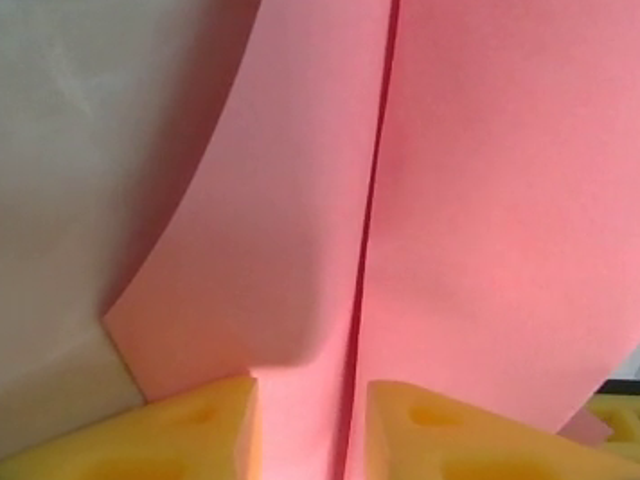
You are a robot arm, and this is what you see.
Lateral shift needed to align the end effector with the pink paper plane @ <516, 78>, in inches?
right by 0.9 inches
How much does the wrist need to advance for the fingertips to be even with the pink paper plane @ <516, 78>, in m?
0.011 metres
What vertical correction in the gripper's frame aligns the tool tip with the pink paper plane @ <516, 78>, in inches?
up by 1.7 inches
